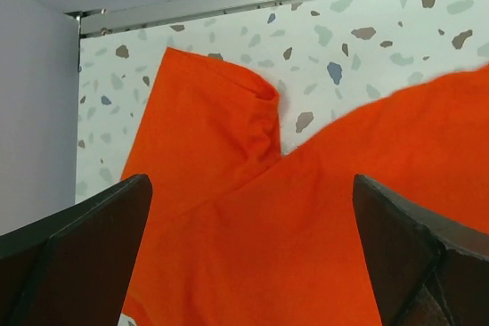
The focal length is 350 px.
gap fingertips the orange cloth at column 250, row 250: 7.4 inches
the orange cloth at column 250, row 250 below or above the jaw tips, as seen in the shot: below
